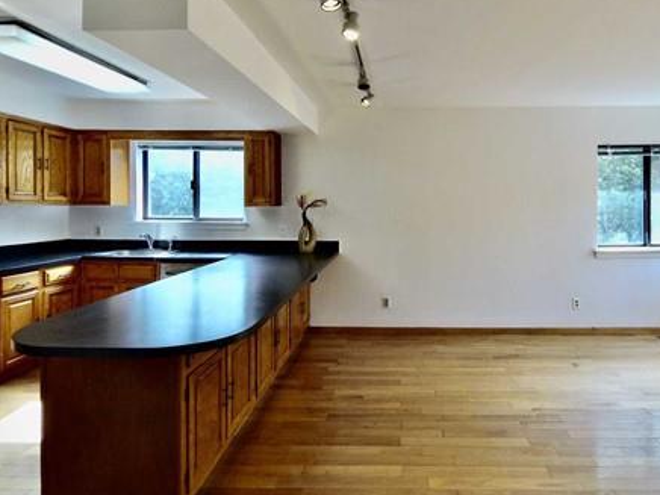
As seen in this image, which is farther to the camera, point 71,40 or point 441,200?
point 441,200

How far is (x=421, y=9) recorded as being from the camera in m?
2.28

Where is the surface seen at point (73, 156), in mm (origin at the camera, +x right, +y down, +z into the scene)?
(-2565, -942, 4970)

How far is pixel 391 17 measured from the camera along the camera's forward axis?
2397mm

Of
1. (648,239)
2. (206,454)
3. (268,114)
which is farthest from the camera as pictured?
(648,239)

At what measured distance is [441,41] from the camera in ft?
8.98

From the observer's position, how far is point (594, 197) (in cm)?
451

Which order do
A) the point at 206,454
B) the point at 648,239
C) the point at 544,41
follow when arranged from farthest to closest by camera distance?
the point at 648,239 → the point at 544,41 → the point at 206,454

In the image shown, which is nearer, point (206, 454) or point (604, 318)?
point (206, 454)

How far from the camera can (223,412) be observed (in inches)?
96.0

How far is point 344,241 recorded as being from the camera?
4.94 meters

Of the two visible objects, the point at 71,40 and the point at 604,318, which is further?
the point at 604,318

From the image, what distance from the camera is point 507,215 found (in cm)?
465

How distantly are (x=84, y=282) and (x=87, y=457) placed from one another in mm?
2858

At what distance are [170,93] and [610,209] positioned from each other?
465 centimetres

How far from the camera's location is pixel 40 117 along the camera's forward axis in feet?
15.2

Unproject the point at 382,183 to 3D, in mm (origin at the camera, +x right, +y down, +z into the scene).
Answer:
(567, -680, 4820)

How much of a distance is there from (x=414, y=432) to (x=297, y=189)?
2856mm

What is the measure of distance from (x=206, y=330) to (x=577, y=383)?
9.38 feet

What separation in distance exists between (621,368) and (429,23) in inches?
125

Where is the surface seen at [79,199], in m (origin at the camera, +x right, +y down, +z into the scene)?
(-2.48, -0.51, 4.97)

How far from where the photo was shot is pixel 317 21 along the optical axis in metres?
2.50

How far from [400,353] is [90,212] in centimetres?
361
